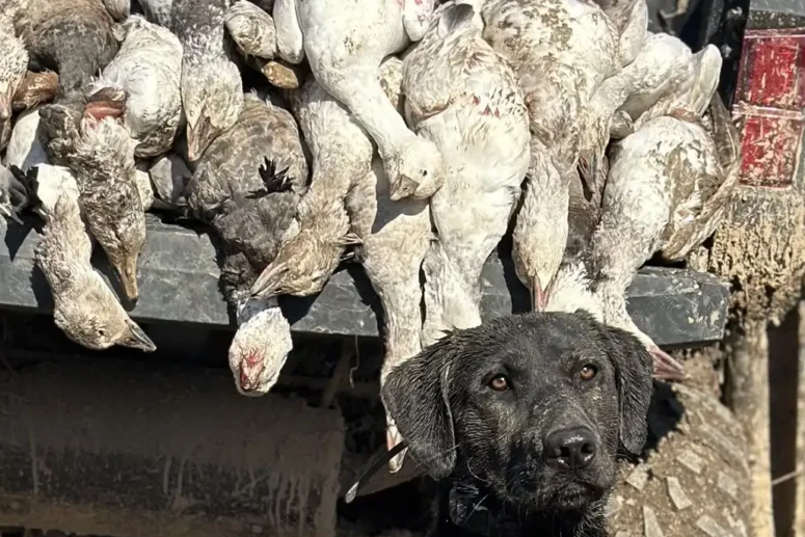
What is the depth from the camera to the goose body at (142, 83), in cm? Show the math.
Edges: (137, 15), (139, 158)
Actual size across the line of sight ≈ 33.8 cm
Size in pixels = √((139 − 137)² + (158 − 15)²) = 143 px
Focal length ≈ 1600 px
Depth = focal length × actual size ÷ size in pixels = 1600 × 33.8 ÷ 143 = 378.2 cm
